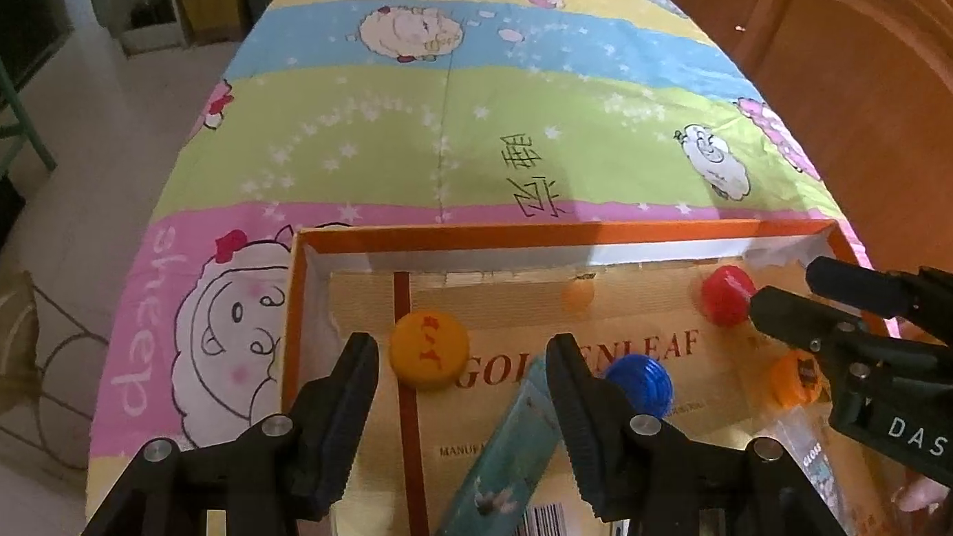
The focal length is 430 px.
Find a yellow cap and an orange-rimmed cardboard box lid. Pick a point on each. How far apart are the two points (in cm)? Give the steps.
Yellow cap: pixel (429, 349), depth ≈ 14.6 cm
Orange-rimmed cardboard box lid: pixel (541, 236), depth ≈ 16.5 cm
Gap in the image plane ≈ 5.9 cm
Depth gap = 16.5 − 14.6 = 1.9 cm
Total distance = √(gap in the image plane² + depth gap²) = √(5.9² + 1.9²) = 6.2 cm
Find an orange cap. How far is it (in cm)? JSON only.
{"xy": [795, 376], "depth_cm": 14.9}
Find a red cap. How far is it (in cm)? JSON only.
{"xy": [726, 294], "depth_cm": 17.6}
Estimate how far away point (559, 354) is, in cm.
10.8
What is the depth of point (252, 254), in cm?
17.8
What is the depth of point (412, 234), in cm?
15.6
